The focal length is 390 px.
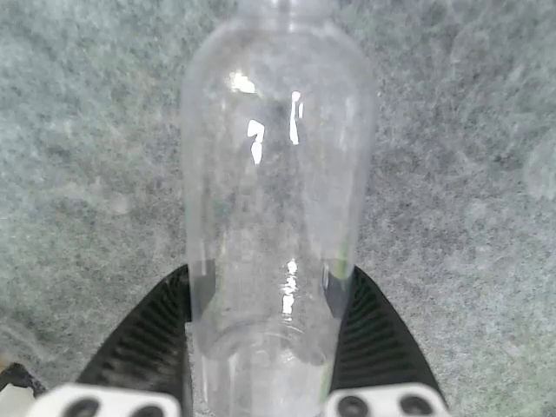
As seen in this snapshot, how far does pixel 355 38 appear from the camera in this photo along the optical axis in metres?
0.13

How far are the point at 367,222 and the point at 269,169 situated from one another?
0.158 ft

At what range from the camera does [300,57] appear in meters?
0.12

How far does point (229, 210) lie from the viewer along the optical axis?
133mm

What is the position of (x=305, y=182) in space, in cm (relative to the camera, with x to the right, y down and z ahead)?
(0.7, -0.9, 13.3)

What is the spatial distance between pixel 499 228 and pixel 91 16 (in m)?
0.17

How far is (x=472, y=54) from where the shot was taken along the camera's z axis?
13.7 centimetres

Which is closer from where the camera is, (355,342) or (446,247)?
(355,342)

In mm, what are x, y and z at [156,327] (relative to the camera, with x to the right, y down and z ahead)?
(-32, 29, 97)

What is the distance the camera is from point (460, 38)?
135mm

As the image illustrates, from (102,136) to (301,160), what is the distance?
68 mm

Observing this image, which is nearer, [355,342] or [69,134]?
[355,342]

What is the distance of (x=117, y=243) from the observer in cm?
14.8

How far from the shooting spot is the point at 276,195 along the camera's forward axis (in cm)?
13.3

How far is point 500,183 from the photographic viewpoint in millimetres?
156

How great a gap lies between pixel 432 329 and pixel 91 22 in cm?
17.9

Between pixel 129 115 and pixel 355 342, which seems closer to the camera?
pixel 355 342
